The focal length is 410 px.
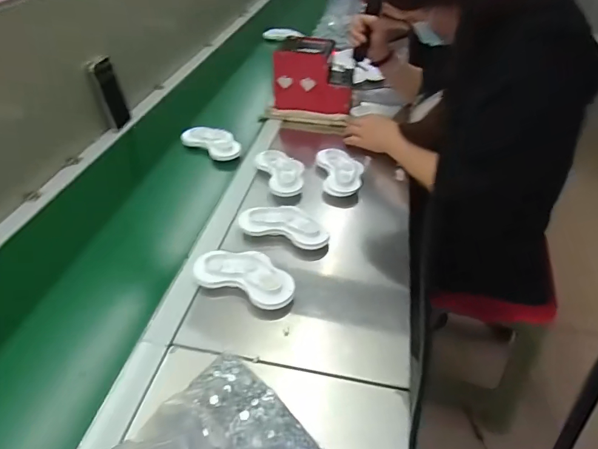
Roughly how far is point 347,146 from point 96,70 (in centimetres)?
56.9

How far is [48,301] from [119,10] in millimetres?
909

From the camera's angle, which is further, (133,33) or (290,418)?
(133,33)

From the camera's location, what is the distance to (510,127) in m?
0.963

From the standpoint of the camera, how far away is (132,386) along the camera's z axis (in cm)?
48.9

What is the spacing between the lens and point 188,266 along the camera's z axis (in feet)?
2.011

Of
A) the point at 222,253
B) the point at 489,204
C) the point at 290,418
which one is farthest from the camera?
the point at 489,204

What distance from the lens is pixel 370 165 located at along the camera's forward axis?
33.70 inches

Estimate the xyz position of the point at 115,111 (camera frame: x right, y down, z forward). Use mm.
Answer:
(-424, -260, 952)

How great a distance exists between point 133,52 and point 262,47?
463 mm

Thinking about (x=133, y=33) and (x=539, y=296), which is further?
(x=133, y=33)

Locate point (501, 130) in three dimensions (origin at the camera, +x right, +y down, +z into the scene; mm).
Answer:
(486, -225, 987)

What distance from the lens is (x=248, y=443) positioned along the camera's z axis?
0.404 meters

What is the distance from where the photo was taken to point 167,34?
4.408 feet

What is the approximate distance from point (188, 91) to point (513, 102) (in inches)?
33.86

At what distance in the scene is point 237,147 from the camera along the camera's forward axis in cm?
87.8

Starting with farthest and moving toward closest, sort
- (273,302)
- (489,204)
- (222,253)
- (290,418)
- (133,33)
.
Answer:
(133,33)
(489,204)
(222,253)
(273,302)
(290,418)

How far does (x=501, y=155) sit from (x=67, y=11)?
1.139 metres

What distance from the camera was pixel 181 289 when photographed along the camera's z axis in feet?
1.914

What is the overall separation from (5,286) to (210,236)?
335mm

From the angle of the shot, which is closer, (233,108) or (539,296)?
(539,296)

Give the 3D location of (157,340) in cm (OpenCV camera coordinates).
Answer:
(-18.3, 15.0, 53.2)

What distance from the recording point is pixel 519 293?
1046mm
